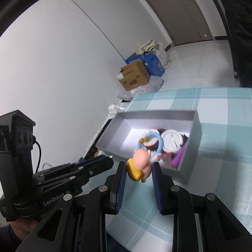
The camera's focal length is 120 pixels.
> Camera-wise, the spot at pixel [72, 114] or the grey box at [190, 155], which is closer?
grey box at [190, 155]
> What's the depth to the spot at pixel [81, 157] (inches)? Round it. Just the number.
39
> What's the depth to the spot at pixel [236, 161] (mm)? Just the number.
114
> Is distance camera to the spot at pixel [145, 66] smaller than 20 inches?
No
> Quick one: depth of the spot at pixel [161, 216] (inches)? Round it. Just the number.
5
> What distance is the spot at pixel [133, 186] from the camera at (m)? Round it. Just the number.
0.20
